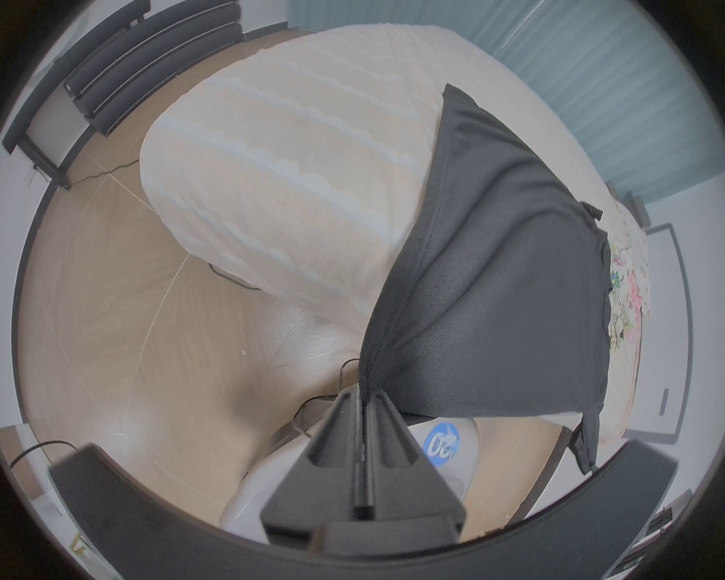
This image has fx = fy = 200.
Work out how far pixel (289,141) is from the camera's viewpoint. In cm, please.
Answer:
Pixel (289,141) lies at roughly 14.1 centimetres from the camera.
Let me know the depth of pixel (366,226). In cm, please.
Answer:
In camera coordinates, pixel (366,226) has a depth of 15.0 centimetres.
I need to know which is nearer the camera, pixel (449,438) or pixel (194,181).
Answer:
Of pixel (449,438) and pixel (194,181), the one in front from the camera's view is pixel (194,181).
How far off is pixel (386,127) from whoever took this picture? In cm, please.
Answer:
Seen from the camera, pixel (386,127) lies at a depth of 16.9 centimetres.
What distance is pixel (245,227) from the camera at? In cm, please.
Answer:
From the lens, pixel (245,227) is about 15.2 centimetres away.
